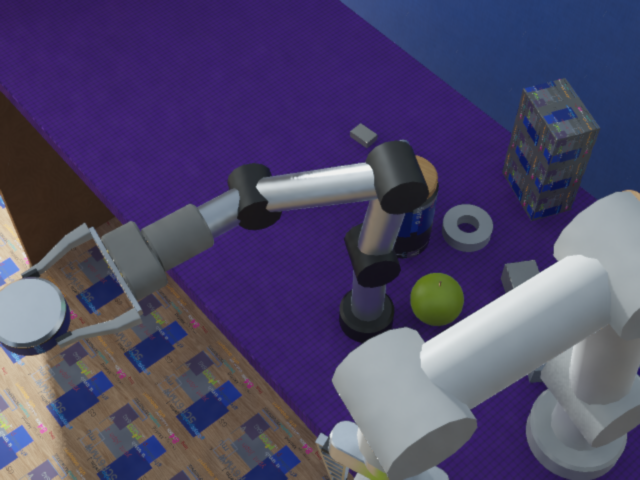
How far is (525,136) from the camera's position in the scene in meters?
1.32

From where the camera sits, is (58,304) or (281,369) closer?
(58,304)

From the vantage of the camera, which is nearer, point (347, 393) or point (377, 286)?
point (347, 393)

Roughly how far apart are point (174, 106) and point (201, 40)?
0.507 feet

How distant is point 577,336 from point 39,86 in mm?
1034

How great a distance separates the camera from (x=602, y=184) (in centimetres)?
189.8

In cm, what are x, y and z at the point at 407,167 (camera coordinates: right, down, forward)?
(9.3, -7.7, 101.7)

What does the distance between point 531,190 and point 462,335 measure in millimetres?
590

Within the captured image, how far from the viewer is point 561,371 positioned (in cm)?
106.6

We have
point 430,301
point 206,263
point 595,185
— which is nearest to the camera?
point 430,301

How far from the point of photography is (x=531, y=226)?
1375 millimetres

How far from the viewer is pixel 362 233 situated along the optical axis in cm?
111.3

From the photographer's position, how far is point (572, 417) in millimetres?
1069

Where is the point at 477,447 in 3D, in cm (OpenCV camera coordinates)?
(19.3, 25.5, 117.5)

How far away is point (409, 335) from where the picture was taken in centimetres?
82.5

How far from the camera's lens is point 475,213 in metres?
1.36

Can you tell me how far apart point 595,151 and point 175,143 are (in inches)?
33.71
